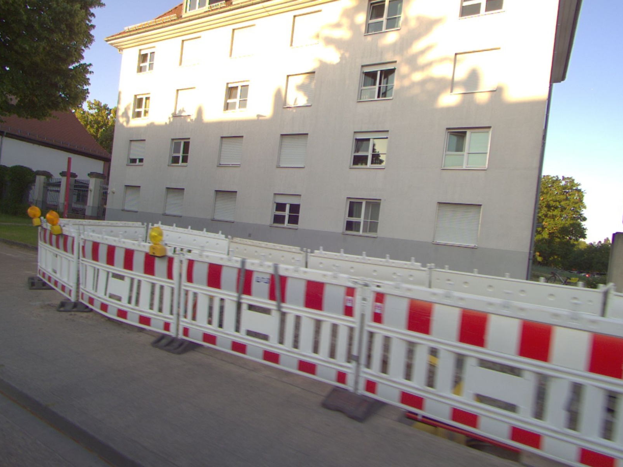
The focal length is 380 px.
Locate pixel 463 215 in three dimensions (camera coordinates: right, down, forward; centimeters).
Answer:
(552, -63, 1412)

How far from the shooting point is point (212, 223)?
19879 millimetres

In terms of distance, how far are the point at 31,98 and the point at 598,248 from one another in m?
87.3

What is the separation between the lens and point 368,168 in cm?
1585

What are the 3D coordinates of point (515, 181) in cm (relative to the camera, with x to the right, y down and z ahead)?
(695, -168, 1326)

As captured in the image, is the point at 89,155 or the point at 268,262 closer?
the point at 268,262

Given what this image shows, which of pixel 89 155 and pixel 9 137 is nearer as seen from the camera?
pixel 9 137

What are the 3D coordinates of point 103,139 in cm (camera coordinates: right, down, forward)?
(-2751, -1190, 5077)

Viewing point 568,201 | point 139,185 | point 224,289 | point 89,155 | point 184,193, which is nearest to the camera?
point 224,289

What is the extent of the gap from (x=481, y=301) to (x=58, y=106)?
11.2m

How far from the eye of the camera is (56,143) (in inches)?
1462

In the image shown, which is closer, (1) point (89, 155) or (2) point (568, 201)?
(1) point (89, 155)

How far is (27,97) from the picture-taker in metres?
10.5

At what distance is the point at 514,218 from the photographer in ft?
43.3

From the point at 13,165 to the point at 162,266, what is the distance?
130 feet

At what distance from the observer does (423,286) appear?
6.05 metres

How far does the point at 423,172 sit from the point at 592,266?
7598 centimetres

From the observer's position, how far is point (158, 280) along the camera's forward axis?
4452 mm

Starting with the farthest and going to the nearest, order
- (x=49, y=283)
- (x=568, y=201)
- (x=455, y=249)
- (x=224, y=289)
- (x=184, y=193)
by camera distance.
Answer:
(x=568, y=201) → (x=184, y=193) → (x=455, y=249) → (x=49, y=283) → (x=224, y=289)

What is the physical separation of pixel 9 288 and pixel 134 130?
768 inches

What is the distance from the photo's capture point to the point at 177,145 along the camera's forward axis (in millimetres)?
21770

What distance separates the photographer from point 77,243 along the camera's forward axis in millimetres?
5422

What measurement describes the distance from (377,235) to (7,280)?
39.3ft
